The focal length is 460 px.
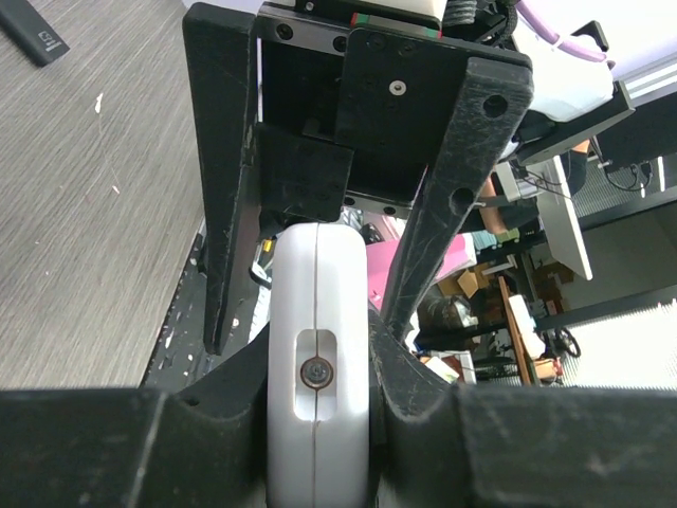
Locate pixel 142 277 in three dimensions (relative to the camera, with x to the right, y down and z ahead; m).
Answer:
(-0.177, 0.021, 0.408)

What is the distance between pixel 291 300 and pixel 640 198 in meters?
5.470

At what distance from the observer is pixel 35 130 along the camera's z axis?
36.0 cm

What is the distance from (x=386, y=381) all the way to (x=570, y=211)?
39.22 inches

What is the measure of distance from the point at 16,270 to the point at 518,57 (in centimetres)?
33.6

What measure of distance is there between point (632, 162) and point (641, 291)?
4.249 meters

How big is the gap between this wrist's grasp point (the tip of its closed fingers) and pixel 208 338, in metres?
0.054

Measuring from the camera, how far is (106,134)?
42.5 centimetres

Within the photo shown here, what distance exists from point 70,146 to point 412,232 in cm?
34.9

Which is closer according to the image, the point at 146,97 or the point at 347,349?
the point at 347,349

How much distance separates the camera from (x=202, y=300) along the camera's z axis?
465 mm

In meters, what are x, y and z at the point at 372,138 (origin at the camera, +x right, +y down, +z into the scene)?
(0.013, -0.043, 0.168)

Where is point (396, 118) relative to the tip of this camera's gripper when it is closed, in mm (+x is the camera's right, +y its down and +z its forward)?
(25, -66, 11)

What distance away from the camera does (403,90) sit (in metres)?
0.152

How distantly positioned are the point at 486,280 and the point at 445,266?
4.043m

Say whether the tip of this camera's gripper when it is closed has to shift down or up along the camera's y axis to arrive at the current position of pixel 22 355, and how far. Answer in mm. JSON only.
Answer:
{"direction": "down", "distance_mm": 48}

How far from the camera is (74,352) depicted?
33.0cm

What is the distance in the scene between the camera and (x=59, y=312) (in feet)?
1.083

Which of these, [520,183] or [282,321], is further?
[520,183]

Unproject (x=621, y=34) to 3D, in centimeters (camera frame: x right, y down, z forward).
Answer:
(41.9, -32.5, 67.6)

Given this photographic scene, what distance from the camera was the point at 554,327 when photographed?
4129mm

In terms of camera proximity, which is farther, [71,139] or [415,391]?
[71,139]

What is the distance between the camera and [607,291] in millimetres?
4466

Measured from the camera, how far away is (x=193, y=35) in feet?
0.455

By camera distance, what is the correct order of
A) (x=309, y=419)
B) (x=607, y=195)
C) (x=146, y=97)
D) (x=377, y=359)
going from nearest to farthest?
1. (x=309, y=419)
2. (x=377, y=359)
3. (x=146, y=97)
4. (x=607, y=195)

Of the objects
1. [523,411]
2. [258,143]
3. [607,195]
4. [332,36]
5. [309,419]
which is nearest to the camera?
[523,411]

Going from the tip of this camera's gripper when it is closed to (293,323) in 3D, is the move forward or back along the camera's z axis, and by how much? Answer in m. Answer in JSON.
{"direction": "back", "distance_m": 0.072}
